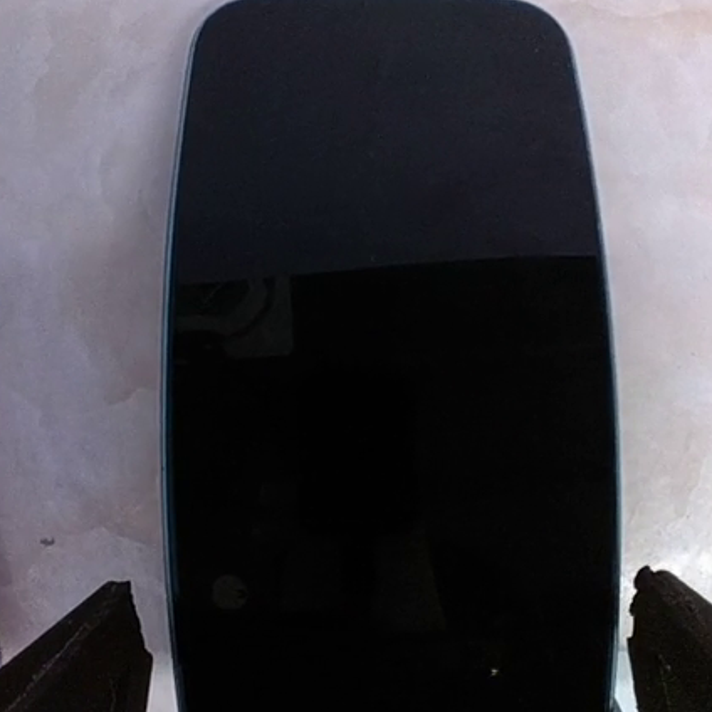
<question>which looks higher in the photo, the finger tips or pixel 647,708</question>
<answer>The finger tips.</answer>
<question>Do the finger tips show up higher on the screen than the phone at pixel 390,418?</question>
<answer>No.</answer>
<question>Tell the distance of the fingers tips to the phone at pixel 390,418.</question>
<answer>Approximately 4 cm.</answer>
